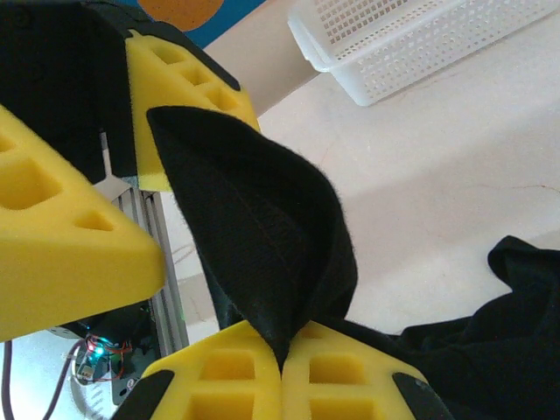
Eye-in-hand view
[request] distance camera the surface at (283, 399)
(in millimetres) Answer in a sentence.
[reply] The surface at (283, 399) sits about 57 mm away.
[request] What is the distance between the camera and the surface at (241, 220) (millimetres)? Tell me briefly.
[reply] Around 70 mm.
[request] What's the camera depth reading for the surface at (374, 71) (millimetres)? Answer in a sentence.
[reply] It's about 435 mm away.
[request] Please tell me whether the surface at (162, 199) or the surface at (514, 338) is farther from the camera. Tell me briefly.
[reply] Farther: the surface at (162, 199)
